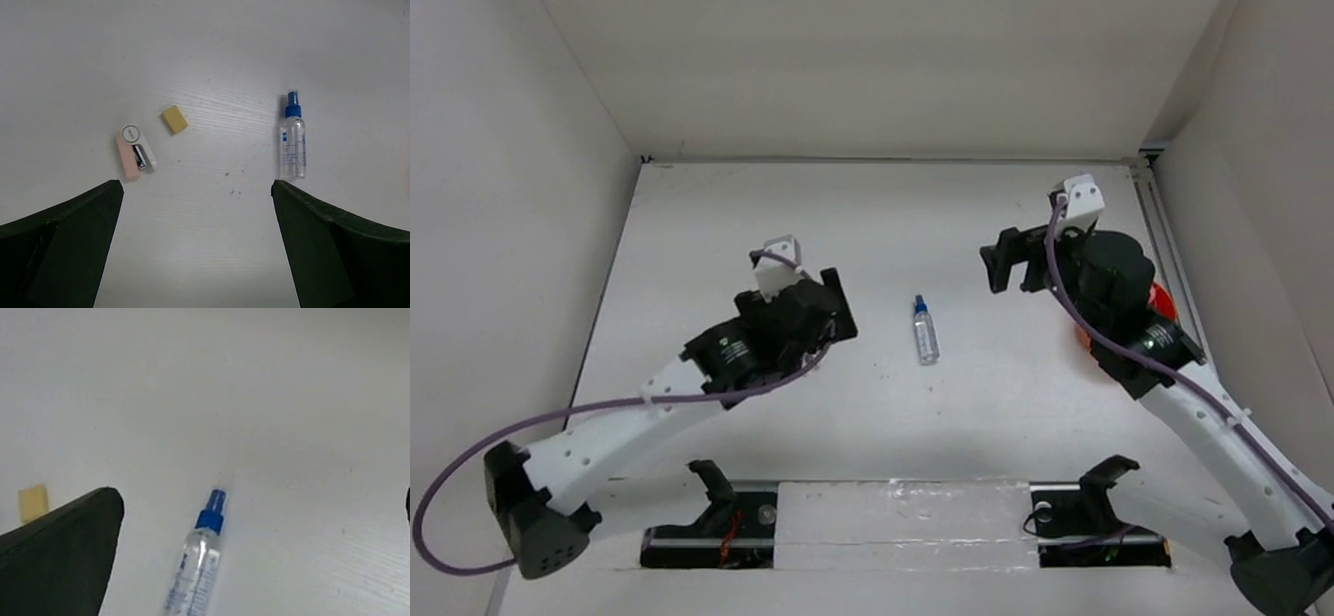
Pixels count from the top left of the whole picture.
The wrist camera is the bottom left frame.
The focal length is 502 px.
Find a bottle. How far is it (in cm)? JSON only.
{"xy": [191, 572], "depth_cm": 43.1}
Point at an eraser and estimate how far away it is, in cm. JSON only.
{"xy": [33, 501], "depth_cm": 46.5}
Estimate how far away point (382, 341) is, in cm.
53.6
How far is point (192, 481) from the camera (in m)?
0.475
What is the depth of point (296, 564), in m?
0.430
